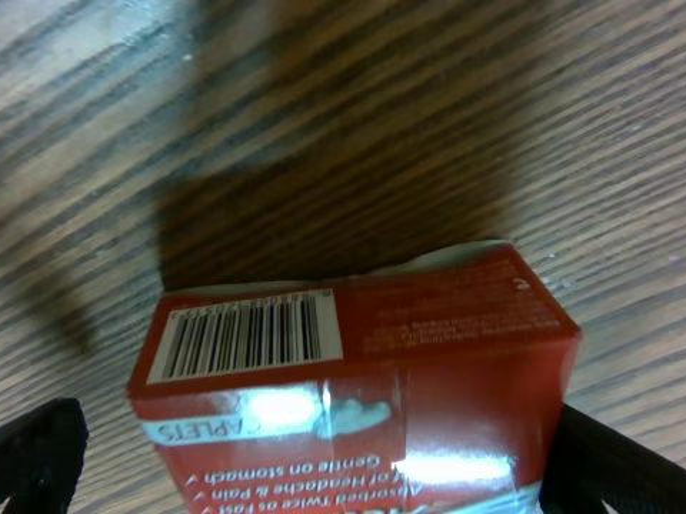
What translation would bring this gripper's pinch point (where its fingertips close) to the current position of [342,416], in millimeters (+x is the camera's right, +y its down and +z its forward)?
(9, -9, -20)

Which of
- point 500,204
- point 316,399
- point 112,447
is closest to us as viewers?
point 316,399

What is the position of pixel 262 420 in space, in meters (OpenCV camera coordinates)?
(-0.013, 0.026, 0.073)

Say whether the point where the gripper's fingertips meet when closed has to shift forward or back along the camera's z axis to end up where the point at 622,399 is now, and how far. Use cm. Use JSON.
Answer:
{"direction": "forward", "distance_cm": 3.8}

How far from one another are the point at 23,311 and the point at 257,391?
59 mm

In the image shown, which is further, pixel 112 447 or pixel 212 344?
pixel 112 447

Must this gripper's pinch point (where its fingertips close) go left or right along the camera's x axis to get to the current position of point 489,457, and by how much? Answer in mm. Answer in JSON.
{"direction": "right", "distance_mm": 35}

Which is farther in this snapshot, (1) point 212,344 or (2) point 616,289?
(2) point 616,289

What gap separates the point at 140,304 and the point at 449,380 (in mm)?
64

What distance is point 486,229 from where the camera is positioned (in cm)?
9.6

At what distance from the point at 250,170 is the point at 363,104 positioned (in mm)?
23

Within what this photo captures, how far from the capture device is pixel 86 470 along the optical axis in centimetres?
12.4

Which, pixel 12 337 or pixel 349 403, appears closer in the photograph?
pixel 349 403

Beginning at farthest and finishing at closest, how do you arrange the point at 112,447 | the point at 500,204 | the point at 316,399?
1. the point at 112,447
2. the point at 500,204
3. the point at 316,399

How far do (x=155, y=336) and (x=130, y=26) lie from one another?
5.1 cm

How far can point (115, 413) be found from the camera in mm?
112

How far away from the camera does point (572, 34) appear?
0.252 feet

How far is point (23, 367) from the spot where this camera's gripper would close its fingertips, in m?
0.065

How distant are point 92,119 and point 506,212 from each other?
0.254 ft

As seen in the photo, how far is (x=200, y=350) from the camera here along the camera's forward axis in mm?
76

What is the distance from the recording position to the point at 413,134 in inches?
3.24

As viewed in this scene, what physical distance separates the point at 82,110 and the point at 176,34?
2.0cm

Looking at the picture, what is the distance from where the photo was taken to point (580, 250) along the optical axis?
0.102 m

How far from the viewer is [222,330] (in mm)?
80

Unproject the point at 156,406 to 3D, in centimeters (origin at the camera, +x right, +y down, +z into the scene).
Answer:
(-2.9, 2.3, 7.0)

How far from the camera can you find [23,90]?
2.70 inches

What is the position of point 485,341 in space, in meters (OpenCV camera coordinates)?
(0.022, 0.013, 0.074)
